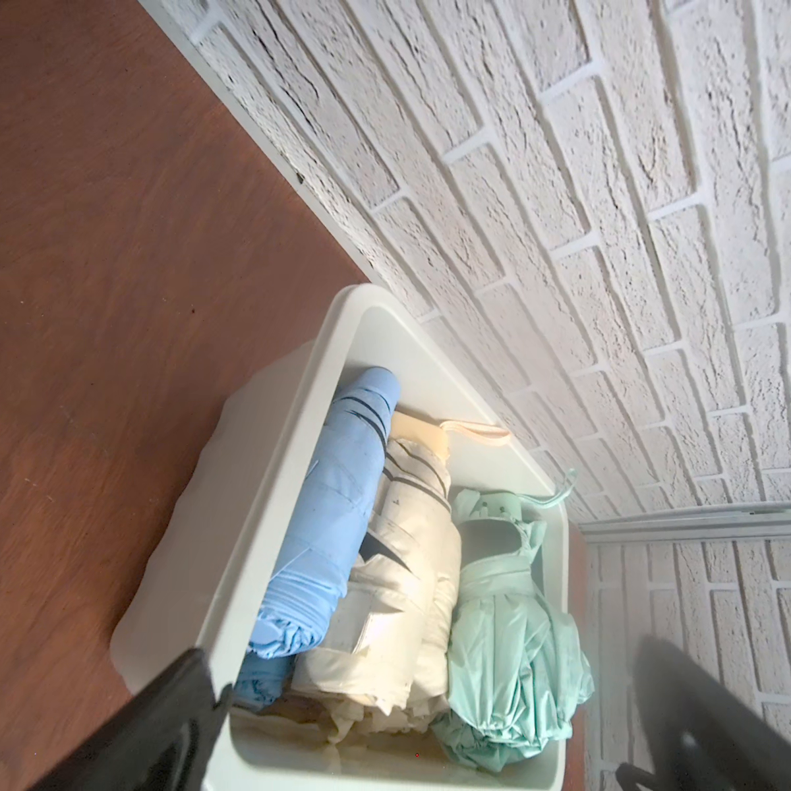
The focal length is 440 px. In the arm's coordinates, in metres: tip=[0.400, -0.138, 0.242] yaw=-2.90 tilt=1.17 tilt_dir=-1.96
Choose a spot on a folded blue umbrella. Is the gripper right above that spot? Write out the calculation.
Folded blue umbrella: at (331, 521)
Where the gripper would land: (221, 638)
Error right in the picture ≈ 0.049 m
Error up in the picture ≈ 0.040 m
Picture right, in the arm's axes = (cos(yaw), sin(yaw)) = (cos(-2.90), sin(-2.90)) = (-0.971, -0.239)
Picture up, in the arm's axes = (-sin(yaw), cos(yaw)) = (0.239, -0.971)
Move = error right · picture right + error up · picture up = 0.049 · (-0.971, -0.239) + 0.040 · (0.239, -0.971) = (-0.038, -0.051) m
New position = tip + move = (0.400, -0.138) + (-0.038, -0.051) = (0.362, -0.189) m
Distance to move = √((-0.038)² + (-0.051)²) = 0.064 m
Lined up (within 0.02 m)? 0.064 ≥ 0.02, so no
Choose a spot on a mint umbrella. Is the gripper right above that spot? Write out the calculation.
Mint umbrella: at (507, 650)
Where the gripper would land: (221, 638)
Error right in the picture ≈ 0.213 m
Error up in the picture ≈ -0.022 m
Picture right, in the arm's axes = (cos(yaw), sin(yaw)) = (cos(-2.90), sin(-2.90)) = (-0.971, -0.239)
Picture up, in the arm's axes = (-sin(yaw), cos(yaw)) = (0.239, -0.971)
Move = error right · picture right + error up · picture up = 0.213 · (-0.971, -0.239) + (-0.022) · (0.239, -0.971) = (-0.212, -0.030) m
New position = tip + move = (0.400, -0.138) + (-0.212, -0.030) = (0.188, -0.168) m
Distance to move = √((-0.212)² + (-0.030)²) = 0.214 m
Lined up (within 0.02 m)? 0.214 ≥ 0.02, so no
